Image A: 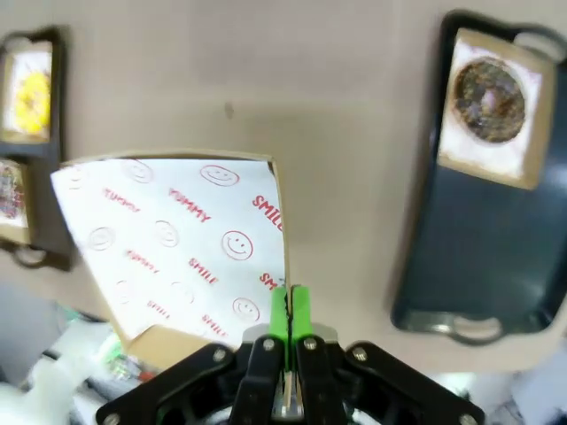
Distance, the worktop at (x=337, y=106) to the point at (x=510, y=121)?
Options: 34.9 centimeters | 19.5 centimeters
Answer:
19.5 centimeters
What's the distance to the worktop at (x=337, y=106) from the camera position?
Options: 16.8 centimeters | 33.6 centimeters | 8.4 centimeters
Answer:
33.6 centimeters
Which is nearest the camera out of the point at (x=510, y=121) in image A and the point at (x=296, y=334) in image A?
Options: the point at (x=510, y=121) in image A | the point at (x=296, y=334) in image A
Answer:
the point at (x=296, y=334) in image A
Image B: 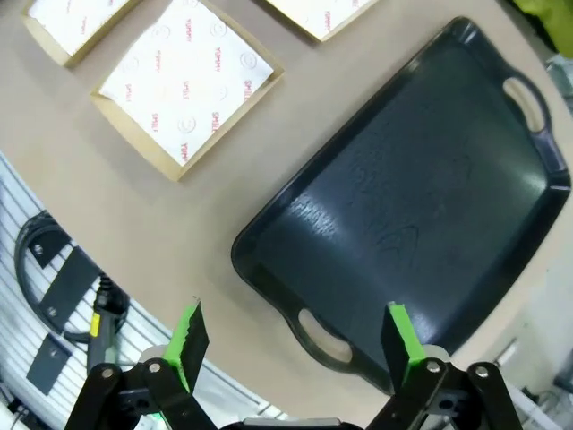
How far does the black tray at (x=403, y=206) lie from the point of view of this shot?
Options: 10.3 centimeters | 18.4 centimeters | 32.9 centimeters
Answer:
32.9 centimeters
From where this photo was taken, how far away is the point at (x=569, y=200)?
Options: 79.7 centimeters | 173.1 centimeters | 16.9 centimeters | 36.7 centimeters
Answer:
36.7 centimeters
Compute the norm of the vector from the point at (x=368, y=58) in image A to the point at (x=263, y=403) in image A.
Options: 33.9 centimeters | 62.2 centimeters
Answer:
33.9 centimeters
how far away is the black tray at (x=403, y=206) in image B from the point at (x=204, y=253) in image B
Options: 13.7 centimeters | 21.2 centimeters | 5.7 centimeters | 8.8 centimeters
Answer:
21.2 centimeters
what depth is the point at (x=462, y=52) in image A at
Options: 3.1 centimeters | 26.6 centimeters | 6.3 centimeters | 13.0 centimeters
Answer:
26.6 centimeters
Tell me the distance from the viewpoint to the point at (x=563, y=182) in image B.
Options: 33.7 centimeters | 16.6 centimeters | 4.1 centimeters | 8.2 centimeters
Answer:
33.7 centimeters
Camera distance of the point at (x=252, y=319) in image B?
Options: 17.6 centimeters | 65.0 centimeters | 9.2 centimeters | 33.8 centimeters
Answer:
33.8 centimeters
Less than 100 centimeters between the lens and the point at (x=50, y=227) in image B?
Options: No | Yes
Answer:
Yes
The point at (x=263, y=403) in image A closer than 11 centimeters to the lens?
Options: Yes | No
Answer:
Yes
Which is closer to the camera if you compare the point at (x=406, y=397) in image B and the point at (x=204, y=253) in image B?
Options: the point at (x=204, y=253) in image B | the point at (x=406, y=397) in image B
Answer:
the point at (x=406, y=397) in image B
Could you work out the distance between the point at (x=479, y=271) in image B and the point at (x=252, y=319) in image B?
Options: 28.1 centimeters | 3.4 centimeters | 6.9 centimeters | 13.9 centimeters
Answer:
28.1 centimeters
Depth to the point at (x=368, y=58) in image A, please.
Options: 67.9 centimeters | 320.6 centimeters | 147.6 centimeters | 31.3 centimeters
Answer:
31.3 centimeters
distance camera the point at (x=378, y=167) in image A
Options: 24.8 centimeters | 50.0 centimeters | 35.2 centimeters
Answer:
35.2 centimeters
